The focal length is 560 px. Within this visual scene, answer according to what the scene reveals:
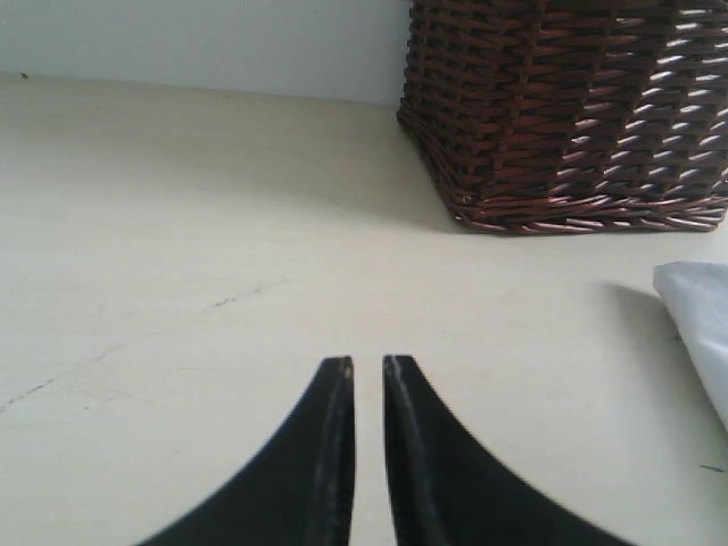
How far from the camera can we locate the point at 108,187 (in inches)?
18.37

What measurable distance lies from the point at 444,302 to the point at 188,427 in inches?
7.55

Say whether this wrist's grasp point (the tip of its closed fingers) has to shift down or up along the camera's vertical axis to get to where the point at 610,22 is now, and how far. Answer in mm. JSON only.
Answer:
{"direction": "up", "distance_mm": 181}

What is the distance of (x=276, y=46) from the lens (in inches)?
24.67

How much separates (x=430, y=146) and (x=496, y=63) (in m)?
0.157

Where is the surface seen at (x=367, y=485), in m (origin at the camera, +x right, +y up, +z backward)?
(0.003, -0.120, -0.284)

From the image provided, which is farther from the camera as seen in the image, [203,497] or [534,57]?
[534,57]

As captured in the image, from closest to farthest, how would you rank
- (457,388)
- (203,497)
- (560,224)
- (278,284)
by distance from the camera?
(203,497) < (457,388) < (278,284) < (560,224)

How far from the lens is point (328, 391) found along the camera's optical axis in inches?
3.86

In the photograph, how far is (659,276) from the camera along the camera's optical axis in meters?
0.387

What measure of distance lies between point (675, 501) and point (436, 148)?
13.32 inches

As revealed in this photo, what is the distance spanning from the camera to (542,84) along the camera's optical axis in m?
0.398

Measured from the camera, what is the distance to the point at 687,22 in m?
0.385

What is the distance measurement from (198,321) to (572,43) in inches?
12.17

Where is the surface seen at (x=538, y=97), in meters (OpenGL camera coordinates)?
(0.127, 0.108, -0.404)

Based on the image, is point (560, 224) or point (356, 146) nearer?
point (560, 224)

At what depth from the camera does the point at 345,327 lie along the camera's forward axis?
37.0cm

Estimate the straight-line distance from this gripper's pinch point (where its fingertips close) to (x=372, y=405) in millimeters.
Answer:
211

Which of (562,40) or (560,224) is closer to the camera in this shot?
(562,40)

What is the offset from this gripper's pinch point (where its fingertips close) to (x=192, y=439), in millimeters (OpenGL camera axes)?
(-89, -68, -173)

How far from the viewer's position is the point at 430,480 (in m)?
0.072

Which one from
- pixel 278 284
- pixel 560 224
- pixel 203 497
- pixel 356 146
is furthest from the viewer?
pixel 356 146

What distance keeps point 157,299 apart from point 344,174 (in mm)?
226

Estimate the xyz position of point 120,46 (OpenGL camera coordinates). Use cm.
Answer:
(-26.2, 21.8, -61.1)

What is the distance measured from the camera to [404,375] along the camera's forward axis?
10.4 cm

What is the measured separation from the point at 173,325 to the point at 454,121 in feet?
0.923

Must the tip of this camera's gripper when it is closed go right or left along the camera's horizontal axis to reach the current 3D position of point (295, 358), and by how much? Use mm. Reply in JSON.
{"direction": "left", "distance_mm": 43}
